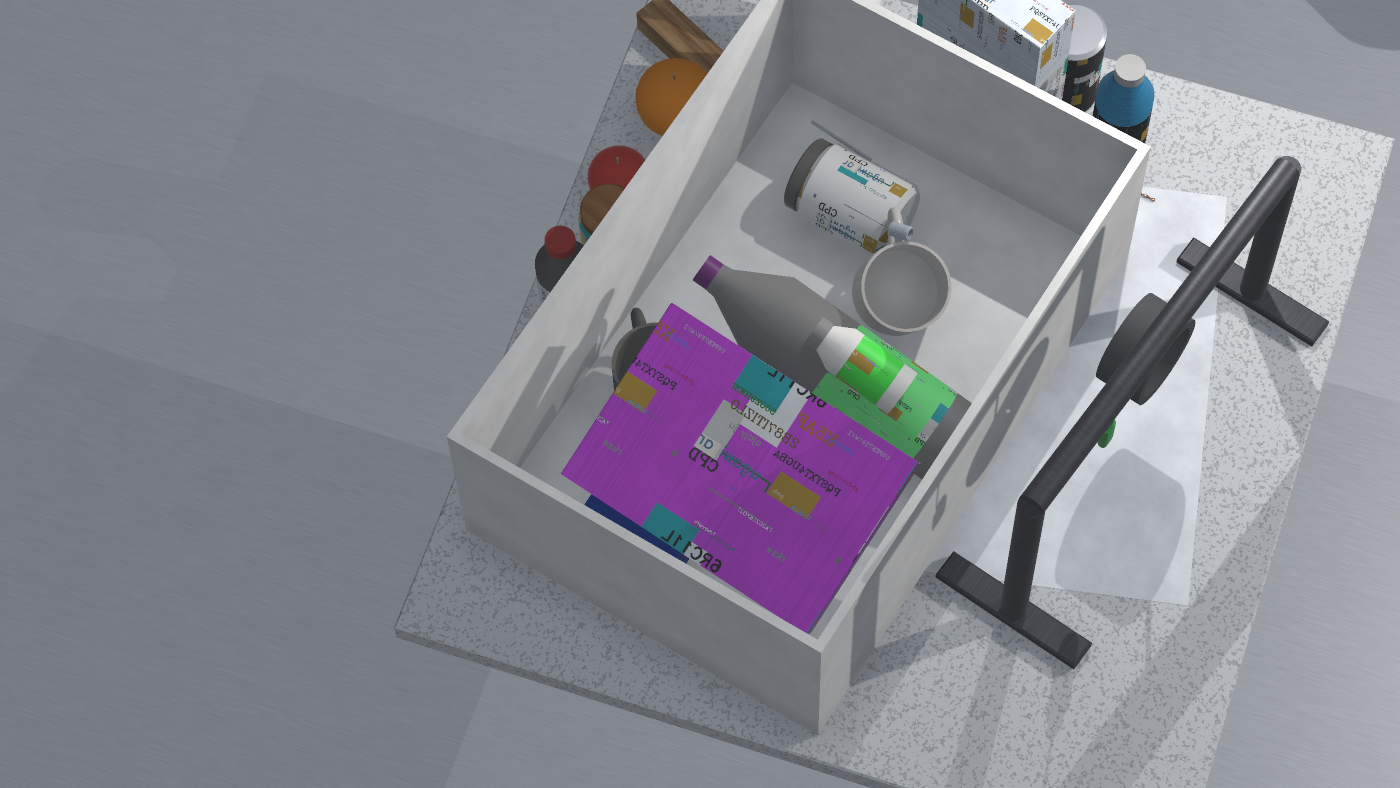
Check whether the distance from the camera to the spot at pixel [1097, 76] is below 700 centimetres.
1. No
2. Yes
2.

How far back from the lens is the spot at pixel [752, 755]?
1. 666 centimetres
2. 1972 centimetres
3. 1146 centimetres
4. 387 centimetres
4.

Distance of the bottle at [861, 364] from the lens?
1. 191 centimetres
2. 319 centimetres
2.

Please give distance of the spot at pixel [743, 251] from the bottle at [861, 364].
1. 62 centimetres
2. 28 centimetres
2.

